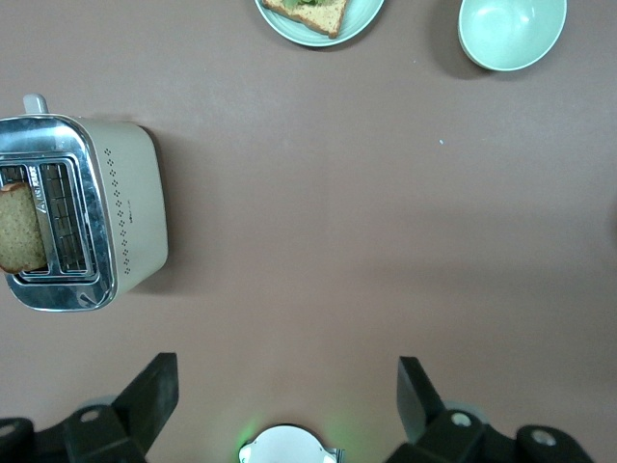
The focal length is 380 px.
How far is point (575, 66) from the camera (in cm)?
53.7
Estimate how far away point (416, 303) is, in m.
0.63
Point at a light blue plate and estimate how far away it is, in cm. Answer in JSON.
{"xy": [307, 38], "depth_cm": 54.3}
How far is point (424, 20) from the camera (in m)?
0.54
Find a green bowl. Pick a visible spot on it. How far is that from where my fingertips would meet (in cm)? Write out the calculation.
Where the fingertips would meet: at (288, 376), depth: about 16.4 cm
Green bowl: at (504, 34), depth: about 52.1 cm
Ahead = object depth - fingertip depth = 52.1 - 16.4 = 35.7 cm
Right of the fingertips: about 28.2 cm
Down from the fingertips: about -34.6 cm
Total distance = sqrt(ahead^2 + right^2 + down^2) = sqrt(35.7^2 + 28.2^2 + (-34.6)^2) = 57.2 cm
